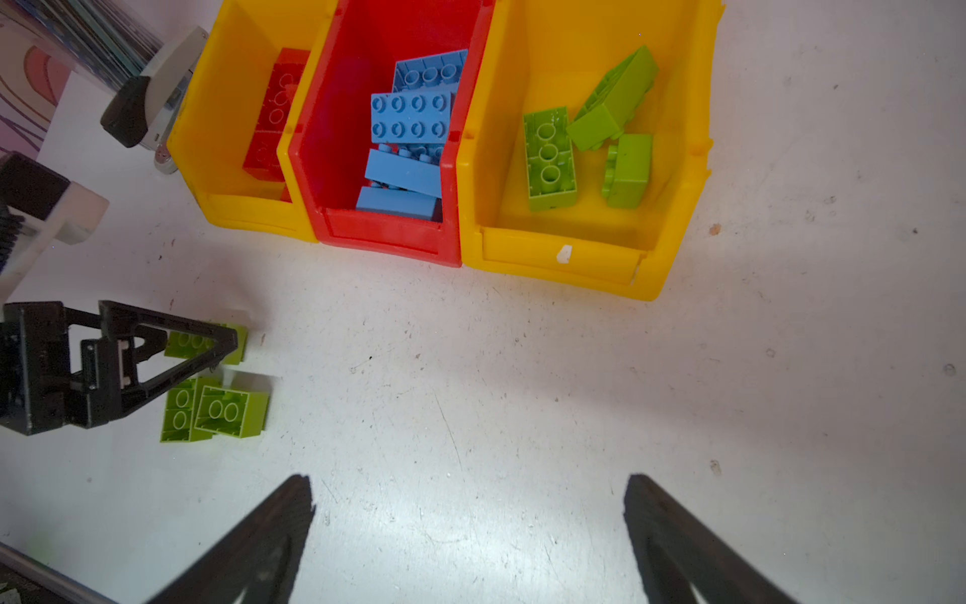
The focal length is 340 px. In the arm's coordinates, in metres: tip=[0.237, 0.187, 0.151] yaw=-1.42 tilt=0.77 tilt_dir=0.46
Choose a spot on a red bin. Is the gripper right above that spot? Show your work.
Red bin: pixel (386, 240)
Where the gripper would land: (521, 437)
Gap right in the picture ≈ -0.085 m
Gap up in the picture ≈ 0.126 m
Picture right, in the arm's axes = (cos(yaw), sin(yaw)) = (cos(-1.42), sin(-1.42)) = (0.150, -0.989)
Picture up, in the arm's axes = (-sin(yaw), cos(yaw)) = (0.989, 0.150)
Move = gap right × picture right + gap up × picture up = -0.085 × (0.150, -0.989) + 0.126 × (0.989, 0.150) = (0.112, 0.103) m
Goal = tip + move = (0.237, 0.187) + (0.112, 0.103) = (0.349, 0.290) m
Distance to move = √(0.112² + 0.103²) = 0.152 m
Lined up (within 0.02 m)? 0.152 ≥ 0.02, so no
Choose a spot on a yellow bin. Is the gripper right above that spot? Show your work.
Yellow bin: pixel (245, 214)
Where the gripper would land: (521, 437)
Gap right in the picture ≈ -0.216 m
Gap up in the picture ≈ 0.162 m
Picture right, in the arm's axes = (cos(yaw), sin(yaw)) = (cos(-1.42), sin(-1.42)) = (0.150, -0.989)
Picture up, in the arm's axes = (-sin(yaw), cos(yaw)) = (0.989, 0.150)
Move = gap right × picture right + gap up × picture up = -0.216 × (0.150, -0.989) + 0.162 × (0.989, 0.150) = (0.128, 0.238) m
Goal = tip + move = (0.237, 0.187) + (0.128, 0.238) = (0.365, 0.425) m
Distance to move = √(0.128² + 0.238²) = 0.270 m
Lined up (within 0.02 m)? 0.270 ≥ 0.02, so no
